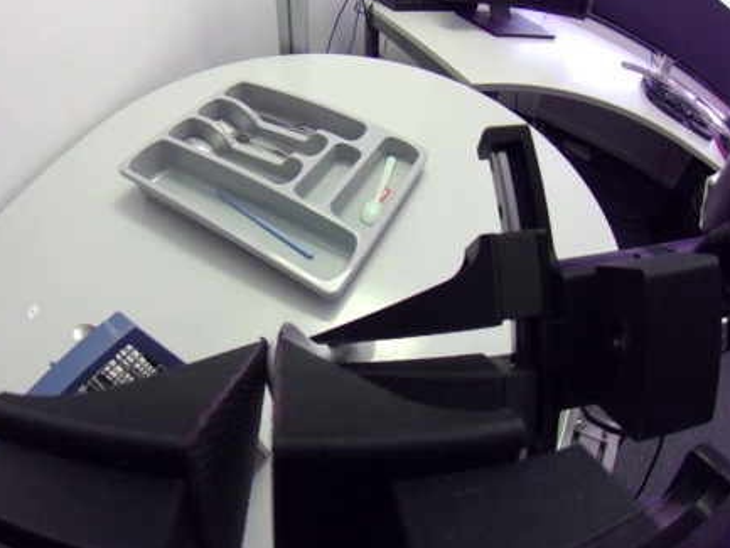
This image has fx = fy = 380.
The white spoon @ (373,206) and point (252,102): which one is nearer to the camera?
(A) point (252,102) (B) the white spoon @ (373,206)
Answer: (B) the white spoon @ (373,206)
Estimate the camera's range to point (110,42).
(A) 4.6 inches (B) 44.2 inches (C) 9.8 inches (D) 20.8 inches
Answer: (D) 20.8 inches
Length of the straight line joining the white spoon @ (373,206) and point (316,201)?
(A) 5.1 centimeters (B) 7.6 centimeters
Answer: (B) 7.6 centimeters
